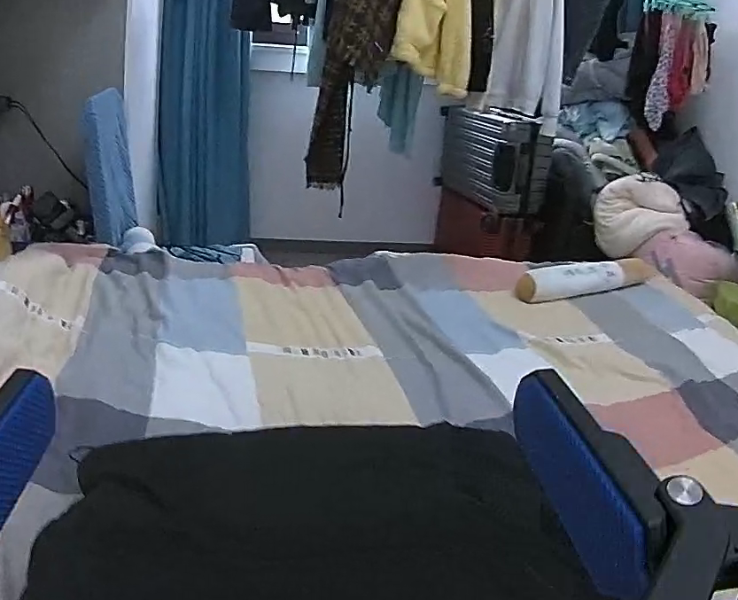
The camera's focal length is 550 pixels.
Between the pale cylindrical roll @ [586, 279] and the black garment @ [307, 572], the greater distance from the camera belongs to the pale cylindrical roll.
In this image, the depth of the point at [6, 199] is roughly 1.37 meters.
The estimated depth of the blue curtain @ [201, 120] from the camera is 2.16 meters.
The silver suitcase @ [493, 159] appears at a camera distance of 2.20 meters.
